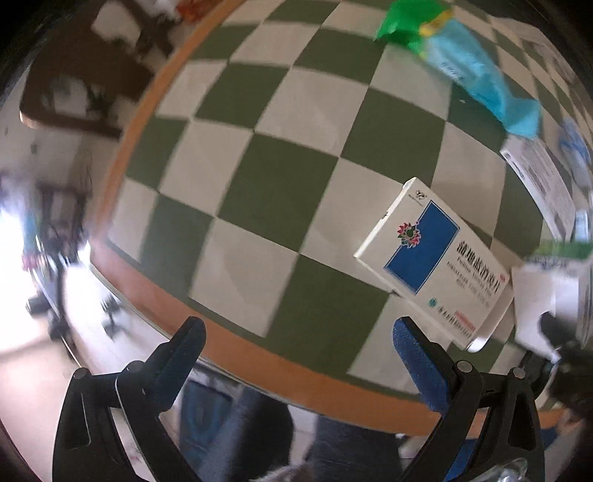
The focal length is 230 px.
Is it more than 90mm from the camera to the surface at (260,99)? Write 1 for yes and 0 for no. 1
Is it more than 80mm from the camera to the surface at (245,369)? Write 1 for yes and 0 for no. 1
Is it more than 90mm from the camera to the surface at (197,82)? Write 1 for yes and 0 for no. 1
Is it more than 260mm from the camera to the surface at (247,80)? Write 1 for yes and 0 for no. 0
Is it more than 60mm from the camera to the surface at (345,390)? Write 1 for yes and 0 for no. 1
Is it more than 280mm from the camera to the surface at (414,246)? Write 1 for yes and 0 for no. 0
